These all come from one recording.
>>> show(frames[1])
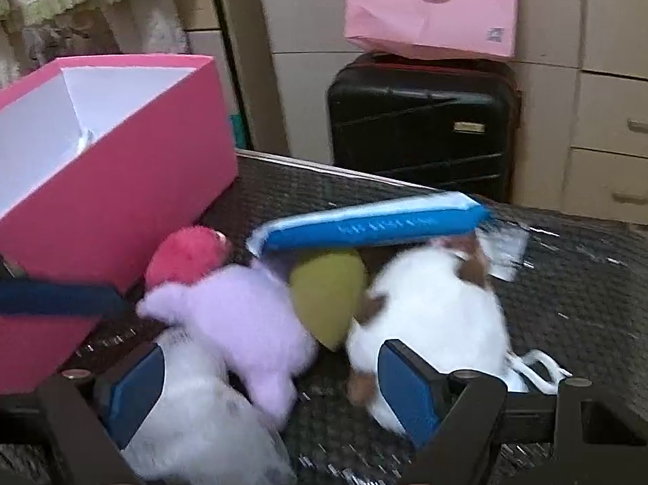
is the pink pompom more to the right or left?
left
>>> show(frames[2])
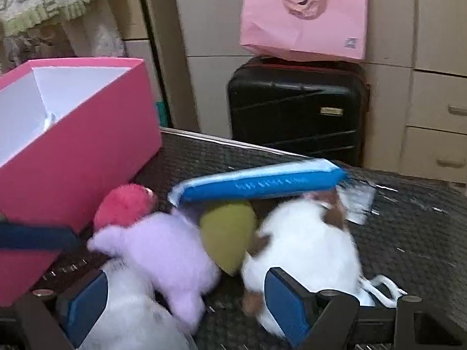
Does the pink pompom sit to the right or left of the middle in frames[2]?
left
